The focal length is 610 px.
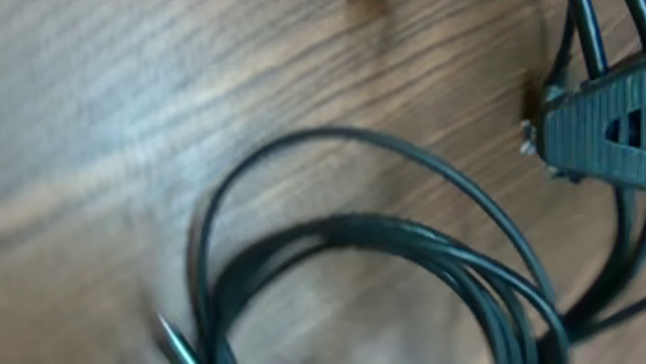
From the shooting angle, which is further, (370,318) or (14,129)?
(370,318)

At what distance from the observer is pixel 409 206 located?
0.881 feet

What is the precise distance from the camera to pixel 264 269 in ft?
0.800

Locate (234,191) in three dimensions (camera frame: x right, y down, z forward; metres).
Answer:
(-0.036, 0.004, 0.243)

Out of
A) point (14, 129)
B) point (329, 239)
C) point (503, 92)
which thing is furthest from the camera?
point (503, 92)

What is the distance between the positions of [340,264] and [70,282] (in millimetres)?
108

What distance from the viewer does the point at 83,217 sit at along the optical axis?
223 millimetres

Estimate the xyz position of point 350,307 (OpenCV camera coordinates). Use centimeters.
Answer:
(1.1, 5.3, 25.5)

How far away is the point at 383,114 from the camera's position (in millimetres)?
268

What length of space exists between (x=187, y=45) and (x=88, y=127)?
5.1 cm

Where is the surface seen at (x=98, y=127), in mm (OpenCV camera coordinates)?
(-86, -21, 228)

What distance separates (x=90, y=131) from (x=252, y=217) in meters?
0.071

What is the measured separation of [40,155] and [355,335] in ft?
0.476

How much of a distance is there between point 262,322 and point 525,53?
0.174 m

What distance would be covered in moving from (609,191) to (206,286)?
0.654ft

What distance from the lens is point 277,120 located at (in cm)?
25.2

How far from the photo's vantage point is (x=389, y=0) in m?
0.274

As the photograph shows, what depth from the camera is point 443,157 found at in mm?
276

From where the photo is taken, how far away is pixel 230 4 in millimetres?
250

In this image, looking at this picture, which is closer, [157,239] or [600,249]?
[157,239]

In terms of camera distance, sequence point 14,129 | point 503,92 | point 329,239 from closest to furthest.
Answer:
point 14,129 → point 329,239 → point 503,92

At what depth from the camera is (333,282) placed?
0.831 ft

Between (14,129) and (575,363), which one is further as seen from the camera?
(575,363)
